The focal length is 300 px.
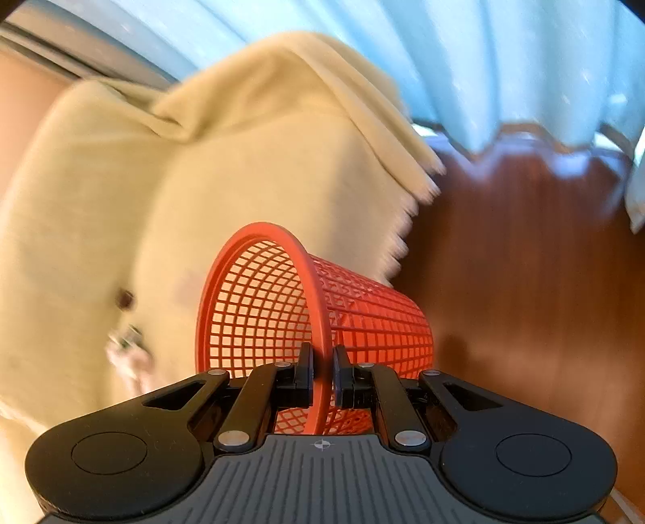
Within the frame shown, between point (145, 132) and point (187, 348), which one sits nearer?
point (187, 348)

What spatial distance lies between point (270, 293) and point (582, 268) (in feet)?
2.30

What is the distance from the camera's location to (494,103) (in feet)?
1.67

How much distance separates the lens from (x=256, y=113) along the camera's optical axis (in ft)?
1.94

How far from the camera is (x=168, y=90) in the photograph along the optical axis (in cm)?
66.7

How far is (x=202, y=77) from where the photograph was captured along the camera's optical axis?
51.8 cm

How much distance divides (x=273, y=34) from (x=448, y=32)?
0.31 metres

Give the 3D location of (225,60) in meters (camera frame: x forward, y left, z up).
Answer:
(0.473, 0.202, 0.440)

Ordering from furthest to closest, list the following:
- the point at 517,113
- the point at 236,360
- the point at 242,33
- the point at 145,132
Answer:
the point at 145,132
the point at 517,113
the point at 242,33
the point at 236,360

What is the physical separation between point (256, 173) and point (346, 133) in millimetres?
194

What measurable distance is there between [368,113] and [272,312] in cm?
39.8

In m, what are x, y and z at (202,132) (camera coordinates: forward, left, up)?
(0.709, 0.336, 0.396)

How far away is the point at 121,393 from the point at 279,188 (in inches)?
26.61

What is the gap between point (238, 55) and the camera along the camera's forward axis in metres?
0.45

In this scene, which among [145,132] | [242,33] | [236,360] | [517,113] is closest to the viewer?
[236,360]

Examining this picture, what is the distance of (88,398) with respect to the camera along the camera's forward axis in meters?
0.59

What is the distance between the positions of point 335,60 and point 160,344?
0.66 m

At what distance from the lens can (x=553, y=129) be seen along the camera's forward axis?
0.52 meters

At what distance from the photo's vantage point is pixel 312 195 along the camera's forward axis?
1.545 feet

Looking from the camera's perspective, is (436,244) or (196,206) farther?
(436,244)

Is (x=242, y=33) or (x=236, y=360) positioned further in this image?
(x=242, y=33)

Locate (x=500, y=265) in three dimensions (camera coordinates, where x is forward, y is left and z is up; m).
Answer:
(0.630, -0.416, 0.026)

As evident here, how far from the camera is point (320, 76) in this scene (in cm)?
41.7
